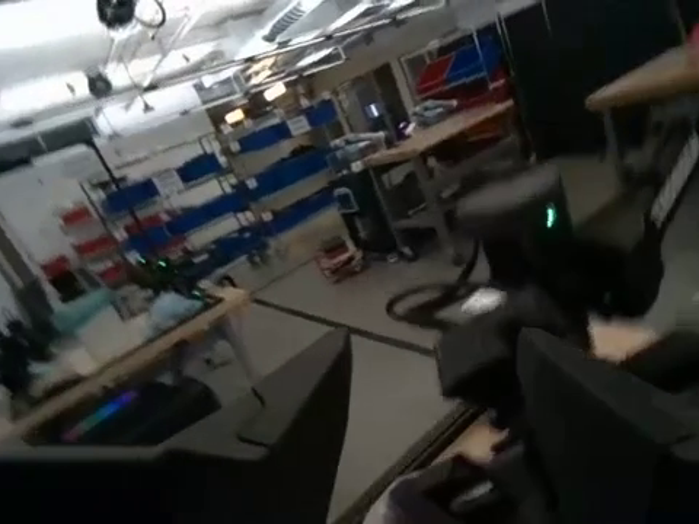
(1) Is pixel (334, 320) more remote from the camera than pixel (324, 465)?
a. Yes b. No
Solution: a
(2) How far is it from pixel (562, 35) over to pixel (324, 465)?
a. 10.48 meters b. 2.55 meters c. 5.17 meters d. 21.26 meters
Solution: c
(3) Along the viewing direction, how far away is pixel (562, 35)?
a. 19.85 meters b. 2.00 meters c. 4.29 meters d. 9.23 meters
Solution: c
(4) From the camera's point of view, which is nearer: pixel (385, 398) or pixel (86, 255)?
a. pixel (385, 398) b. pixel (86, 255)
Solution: a
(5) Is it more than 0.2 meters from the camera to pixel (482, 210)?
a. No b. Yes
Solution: b
